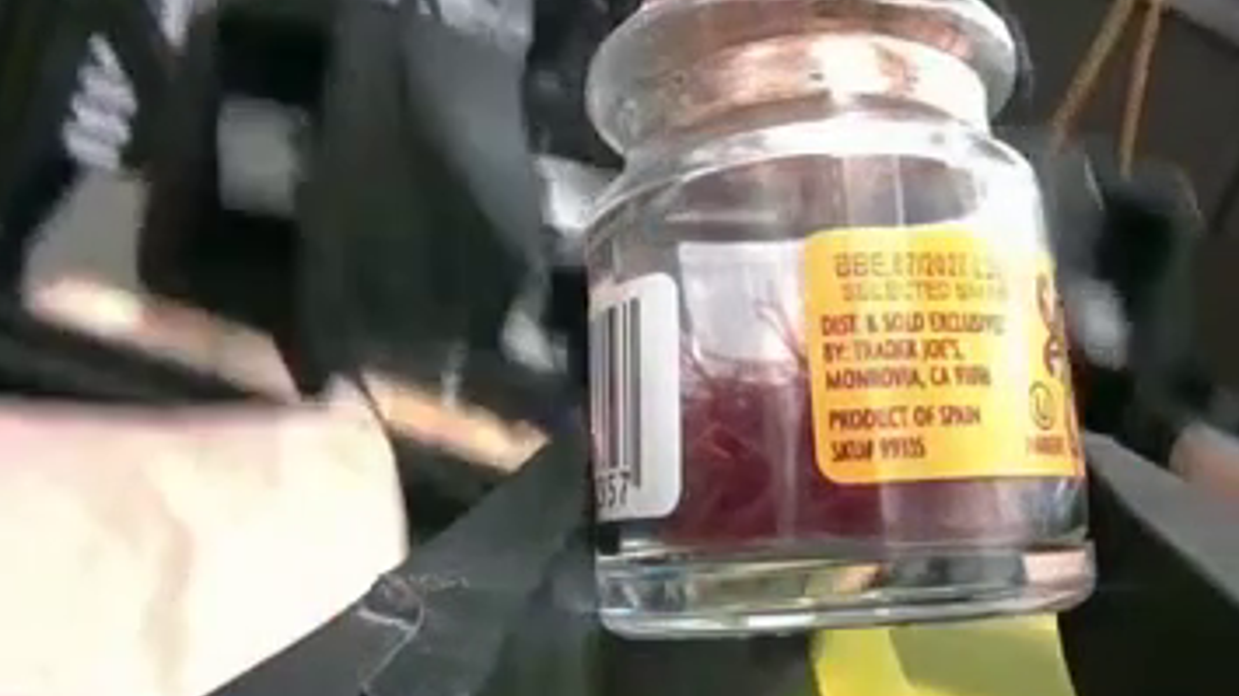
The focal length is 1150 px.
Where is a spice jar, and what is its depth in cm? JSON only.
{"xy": [838, 449], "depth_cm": 7.9}
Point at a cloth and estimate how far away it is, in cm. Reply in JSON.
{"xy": [36, 564], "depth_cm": 41.1}
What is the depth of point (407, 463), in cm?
62.6
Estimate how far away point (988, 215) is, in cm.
8.5
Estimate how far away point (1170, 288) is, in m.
0.23
